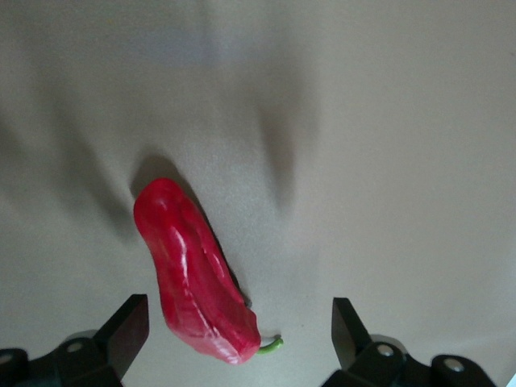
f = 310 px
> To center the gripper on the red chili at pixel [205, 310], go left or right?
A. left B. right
A. left
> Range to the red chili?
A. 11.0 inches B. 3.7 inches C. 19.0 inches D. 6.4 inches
D. 6.4 inches
